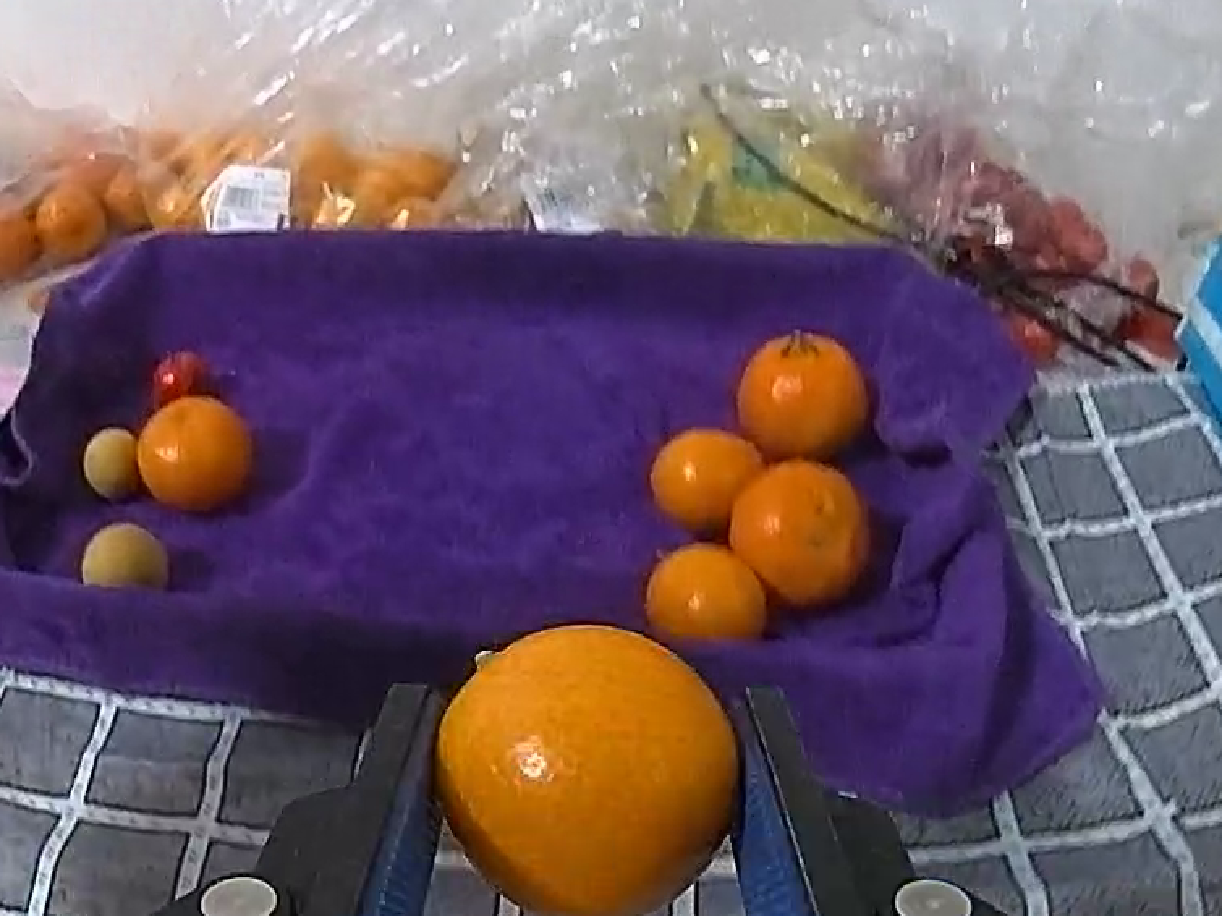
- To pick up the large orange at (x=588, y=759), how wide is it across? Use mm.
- 33 mm.
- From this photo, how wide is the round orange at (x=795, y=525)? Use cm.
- 4.1 cm.
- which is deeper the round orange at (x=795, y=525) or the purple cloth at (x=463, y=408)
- The purple cloth.
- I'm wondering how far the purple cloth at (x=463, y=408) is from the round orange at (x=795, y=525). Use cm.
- 14.4 cm.
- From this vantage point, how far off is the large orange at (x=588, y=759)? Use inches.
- 3.9 in.
